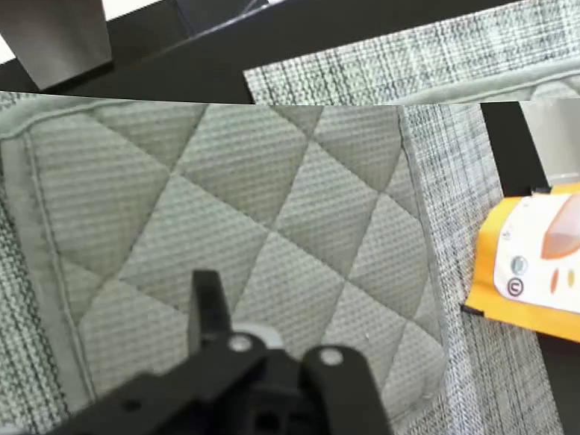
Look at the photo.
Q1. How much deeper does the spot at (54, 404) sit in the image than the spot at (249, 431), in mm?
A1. approx. 87 millimetres

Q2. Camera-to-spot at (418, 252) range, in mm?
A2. approx. 227 millimetres

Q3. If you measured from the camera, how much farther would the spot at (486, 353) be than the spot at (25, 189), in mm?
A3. approx. 37 millimetres

